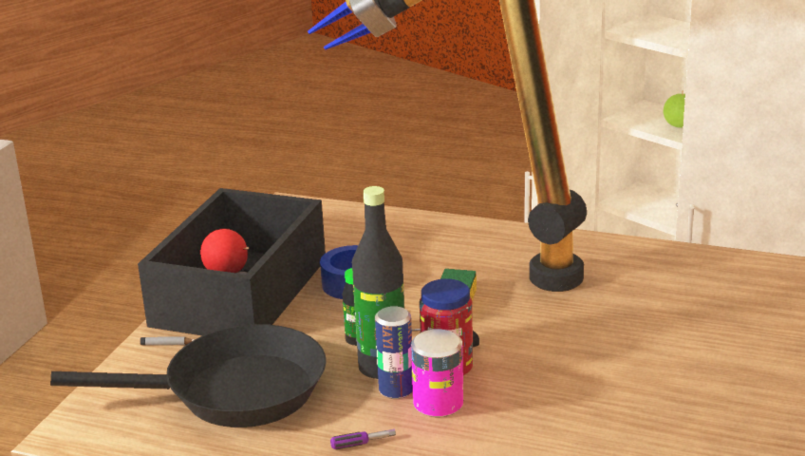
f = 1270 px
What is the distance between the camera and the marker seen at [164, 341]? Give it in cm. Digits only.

204

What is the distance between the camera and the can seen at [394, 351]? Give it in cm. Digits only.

185

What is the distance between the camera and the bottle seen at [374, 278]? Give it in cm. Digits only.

186

